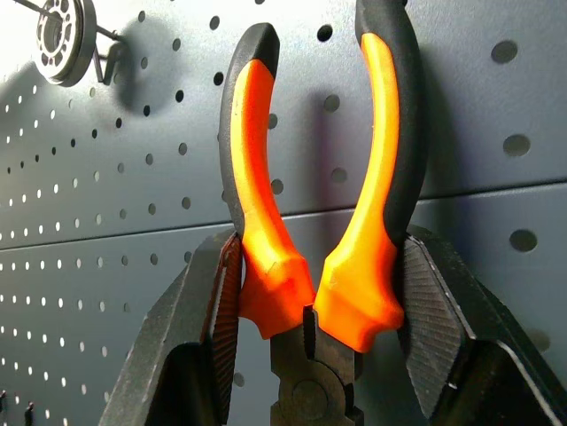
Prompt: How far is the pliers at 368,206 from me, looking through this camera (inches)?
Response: About 3.1 inches

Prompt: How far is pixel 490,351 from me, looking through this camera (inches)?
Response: About 2.3 inches

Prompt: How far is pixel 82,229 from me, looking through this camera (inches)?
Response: About 7.9 inches

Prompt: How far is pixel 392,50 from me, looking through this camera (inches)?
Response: About 3.3 inches

